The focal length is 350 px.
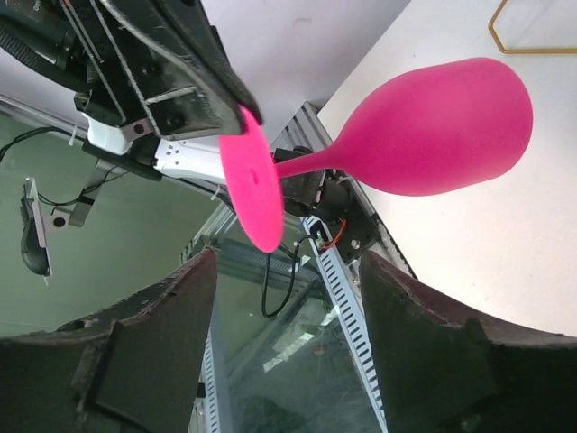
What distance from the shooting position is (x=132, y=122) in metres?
0.21

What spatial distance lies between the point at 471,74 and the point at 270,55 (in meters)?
0.57

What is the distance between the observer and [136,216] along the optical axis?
1.29 meters

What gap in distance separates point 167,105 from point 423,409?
0.19m

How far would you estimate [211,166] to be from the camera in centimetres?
52.1

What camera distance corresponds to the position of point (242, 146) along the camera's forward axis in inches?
6.65

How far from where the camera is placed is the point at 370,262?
0.432ft

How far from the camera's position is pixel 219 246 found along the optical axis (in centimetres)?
90.2

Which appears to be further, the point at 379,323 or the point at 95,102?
the point at 95,102

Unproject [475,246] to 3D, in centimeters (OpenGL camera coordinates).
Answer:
(20.8, -3.4, -39.5)

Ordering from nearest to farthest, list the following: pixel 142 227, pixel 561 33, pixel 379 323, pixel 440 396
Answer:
pixel 440 396 < pixel 379 323 < pixel 561 33 < pixel 142 227

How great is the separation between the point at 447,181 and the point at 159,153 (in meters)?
0.46

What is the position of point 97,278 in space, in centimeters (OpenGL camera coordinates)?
(-74.3, -23.8, -134.0)

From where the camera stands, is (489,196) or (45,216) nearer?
(489,196)

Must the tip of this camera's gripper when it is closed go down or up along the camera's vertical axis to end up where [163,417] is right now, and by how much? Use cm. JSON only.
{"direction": "down", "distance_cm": 3.3}

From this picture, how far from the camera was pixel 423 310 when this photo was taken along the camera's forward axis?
0.08 meters

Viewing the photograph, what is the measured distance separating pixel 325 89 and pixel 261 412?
2.115 feet

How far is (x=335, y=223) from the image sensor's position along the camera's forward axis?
1.846 ft

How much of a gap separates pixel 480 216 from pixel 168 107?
35.7 cm

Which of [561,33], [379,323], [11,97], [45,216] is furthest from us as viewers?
[45,216]

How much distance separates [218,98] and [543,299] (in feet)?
1.14

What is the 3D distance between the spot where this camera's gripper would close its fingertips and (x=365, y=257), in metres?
0.03

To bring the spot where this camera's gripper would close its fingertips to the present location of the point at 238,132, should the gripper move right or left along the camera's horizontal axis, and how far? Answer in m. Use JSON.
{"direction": "left", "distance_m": 0.022}

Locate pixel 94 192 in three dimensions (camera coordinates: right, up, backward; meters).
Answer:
(-0.436, 0.052, -0.773)

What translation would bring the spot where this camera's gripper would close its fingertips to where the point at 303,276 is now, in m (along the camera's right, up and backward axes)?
(0.022, -0.086, -0.454)

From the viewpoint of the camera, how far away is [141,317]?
7.9cm

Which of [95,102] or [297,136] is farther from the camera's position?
[297,136]
